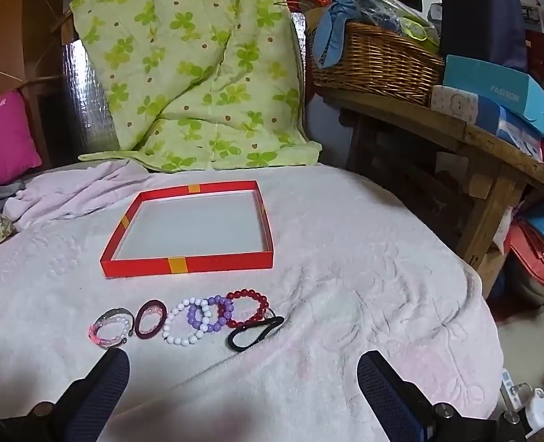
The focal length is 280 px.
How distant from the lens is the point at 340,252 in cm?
46.1

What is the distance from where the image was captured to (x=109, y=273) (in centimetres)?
37.0

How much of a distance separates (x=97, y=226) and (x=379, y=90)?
32.37 inches

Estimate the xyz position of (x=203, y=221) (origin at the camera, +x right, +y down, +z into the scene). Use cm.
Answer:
(-12.9, -0.1, 51.5)

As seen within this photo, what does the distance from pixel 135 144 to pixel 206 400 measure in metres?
1.006

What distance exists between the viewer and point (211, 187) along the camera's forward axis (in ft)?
1.995

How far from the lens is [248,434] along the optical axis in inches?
7.92

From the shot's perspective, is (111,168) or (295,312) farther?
(111,168)

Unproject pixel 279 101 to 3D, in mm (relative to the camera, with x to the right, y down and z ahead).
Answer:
(39, -464, 1002)

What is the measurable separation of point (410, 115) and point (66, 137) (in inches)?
50.56

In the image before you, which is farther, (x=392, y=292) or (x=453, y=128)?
(x=453, y=128)

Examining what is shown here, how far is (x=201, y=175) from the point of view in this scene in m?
0.770

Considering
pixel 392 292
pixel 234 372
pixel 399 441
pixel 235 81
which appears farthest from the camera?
pixel 235 81

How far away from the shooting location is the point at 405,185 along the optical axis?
1016 mm

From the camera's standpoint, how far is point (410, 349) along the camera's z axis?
0.946ft

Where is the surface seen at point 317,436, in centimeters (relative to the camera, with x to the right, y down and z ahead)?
(5.1, 20.1, 20.4)

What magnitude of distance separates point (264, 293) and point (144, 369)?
7.22 inches

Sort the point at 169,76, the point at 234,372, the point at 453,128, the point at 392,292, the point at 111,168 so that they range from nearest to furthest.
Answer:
the point at 234,372 < the point at 392,292 < the point at 453,128 < the point at 111,168 < the point at 169,76

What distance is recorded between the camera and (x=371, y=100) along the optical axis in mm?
701

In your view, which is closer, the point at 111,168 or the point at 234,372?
the point at 234,372

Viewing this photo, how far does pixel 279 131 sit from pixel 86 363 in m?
0.953

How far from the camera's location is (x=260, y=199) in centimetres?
54.9

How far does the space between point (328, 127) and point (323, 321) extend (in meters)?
1.059
